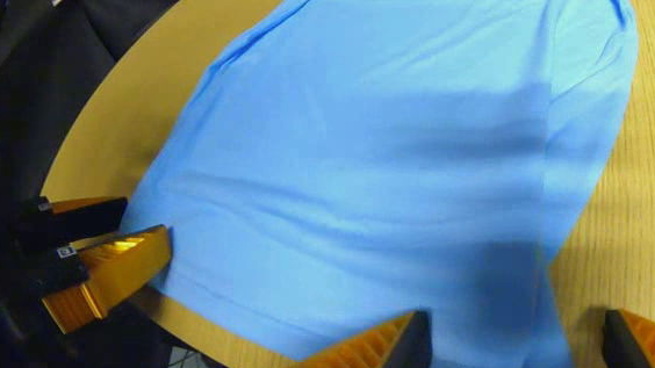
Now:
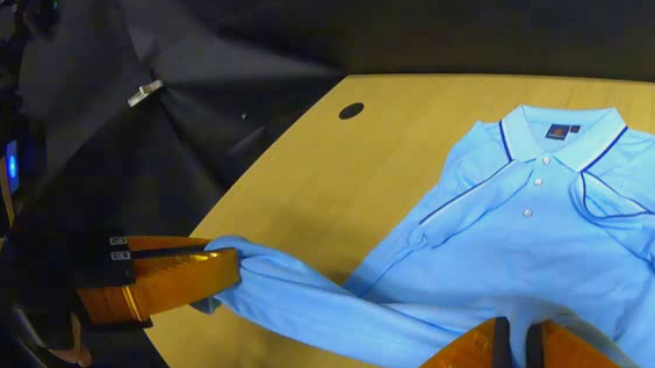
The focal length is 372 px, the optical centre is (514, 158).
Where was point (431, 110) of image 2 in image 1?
out of view
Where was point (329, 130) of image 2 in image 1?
out of view
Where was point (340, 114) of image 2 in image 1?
out of view
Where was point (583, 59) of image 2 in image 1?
out of view
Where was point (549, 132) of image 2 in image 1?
out of view
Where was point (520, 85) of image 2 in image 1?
out of view
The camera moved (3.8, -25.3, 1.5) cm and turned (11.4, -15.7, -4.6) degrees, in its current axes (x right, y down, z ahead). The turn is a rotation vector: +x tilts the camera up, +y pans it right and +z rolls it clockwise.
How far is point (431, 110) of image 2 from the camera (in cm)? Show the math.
Same point in image 1: out of view, so can't triangulate
Estimated depth: about 60.0 cm
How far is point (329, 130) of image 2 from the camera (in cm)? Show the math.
Same point in image 1: out of view, so can't triangulate
Estimated depth: about 62.2 cm
